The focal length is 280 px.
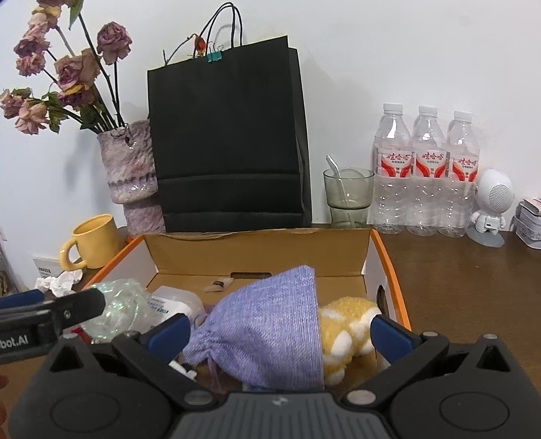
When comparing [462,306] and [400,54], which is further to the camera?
[400,54]

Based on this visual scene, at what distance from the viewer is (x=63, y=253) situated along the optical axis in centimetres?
40.6

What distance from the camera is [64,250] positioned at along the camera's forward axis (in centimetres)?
40.7

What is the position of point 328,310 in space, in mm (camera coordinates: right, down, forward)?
(49, 76, 220)

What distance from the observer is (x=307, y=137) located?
48.8 cm

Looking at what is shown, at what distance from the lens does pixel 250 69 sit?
35.8cm

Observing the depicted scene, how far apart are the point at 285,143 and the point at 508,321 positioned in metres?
0.383

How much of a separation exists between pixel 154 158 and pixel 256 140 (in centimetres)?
19.0

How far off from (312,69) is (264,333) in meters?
0.433

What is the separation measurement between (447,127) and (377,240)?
29.3 centimetres

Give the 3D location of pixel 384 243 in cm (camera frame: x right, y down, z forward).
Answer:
(19.3, 3.8, 43.9)

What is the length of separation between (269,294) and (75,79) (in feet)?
1.445

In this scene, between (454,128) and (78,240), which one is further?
(78,240)

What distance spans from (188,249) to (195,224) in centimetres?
9.7

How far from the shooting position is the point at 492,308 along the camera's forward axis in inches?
10.01

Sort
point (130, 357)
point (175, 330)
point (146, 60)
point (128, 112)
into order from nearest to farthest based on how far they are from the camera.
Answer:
point (130, 357) → point (175, 330) → point (146, 60) → point (128, 112)

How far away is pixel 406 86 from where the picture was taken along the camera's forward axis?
40.2 centimetres

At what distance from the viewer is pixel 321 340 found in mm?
187

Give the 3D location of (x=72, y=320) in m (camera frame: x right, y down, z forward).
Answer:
(-0.120, 0.056, 0.126)

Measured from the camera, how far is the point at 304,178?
42.8 centimetres

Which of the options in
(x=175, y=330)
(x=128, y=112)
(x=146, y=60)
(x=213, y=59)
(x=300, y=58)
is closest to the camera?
(x=175, y=330)

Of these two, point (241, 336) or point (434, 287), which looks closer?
point (241, 336)

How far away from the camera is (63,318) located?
0.390 ft
